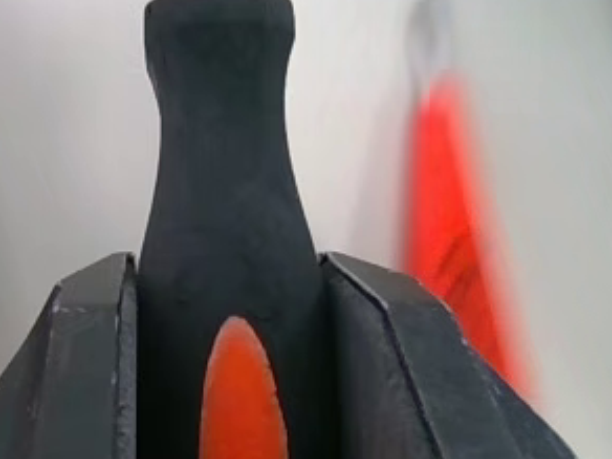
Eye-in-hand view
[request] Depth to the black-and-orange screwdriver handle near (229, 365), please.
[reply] I'd estimate 7.8 centimeters.
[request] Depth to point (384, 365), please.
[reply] I'd estimate 7.3 centimeters.
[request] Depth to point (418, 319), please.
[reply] I'd estimate 7.7 centimeters.
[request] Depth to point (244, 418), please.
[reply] I'd estimate 7.7 centimeters.
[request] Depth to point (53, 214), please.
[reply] I'd estimate 12.1 centimeters.
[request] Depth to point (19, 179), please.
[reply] I'd estimate 12.1 centimeters.
